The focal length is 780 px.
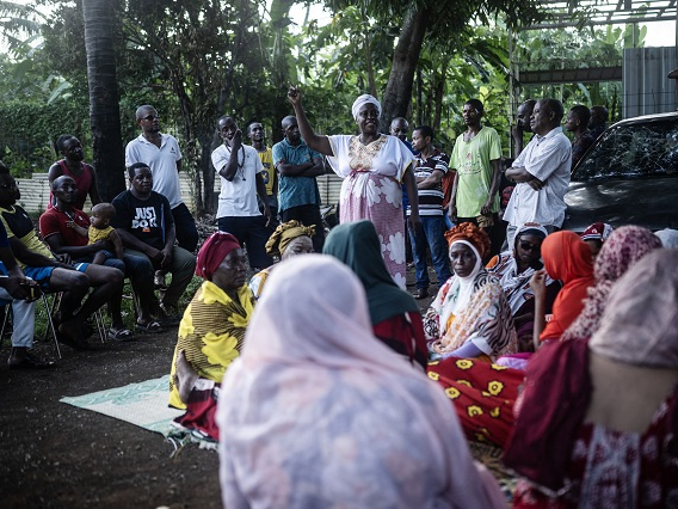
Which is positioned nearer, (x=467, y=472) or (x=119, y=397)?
(x=467, y=472)

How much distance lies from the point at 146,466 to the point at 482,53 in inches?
487

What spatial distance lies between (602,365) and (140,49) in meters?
14.2

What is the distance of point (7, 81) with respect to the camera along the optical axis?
26.5 meters

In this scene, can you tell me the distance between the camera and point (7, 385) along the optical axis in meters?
5.97

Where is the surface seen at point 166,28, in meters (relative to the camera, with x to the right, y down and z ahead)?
(-3.22, -4.22, 14.69)

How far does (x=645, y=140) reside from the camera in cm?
747

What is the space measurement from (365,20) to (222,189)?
530 centimetres

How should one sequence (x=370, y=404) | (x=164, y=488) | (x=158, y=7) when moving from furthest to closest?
1. (x=158, y=7)
2. (x=164, y=488)
3. (x=370, y=404)

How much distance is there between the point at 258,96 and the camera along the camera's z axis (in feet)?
50.5

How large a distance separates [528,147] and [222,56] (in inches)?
374

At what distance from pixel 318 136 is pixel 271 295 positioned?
420 centimetres

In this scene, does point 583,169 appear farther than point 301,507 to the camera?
Yes

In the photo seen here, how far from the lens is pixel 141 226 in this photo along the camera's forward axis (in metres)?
7.75

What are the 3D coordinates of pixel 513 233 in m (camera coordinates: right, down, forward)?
(1.48, -0.18, 6.60)

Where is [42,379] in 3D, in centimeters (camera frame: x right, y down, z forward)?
(-230, 97, 613)

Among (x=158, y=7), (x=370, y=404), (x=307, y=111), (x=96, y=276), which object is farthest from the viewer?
(x=307, y=111)

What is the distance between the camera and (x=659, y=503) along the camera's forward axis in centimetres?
234

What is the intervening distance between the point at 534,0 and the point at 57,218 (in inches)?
278

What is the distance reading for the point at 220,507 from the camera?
3624 millimetres

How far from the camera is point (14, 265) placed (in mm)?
6369

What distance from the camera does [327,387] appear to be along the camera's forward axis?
2.03 m

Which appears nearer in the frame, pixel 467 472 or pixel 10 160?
pixel 467 472
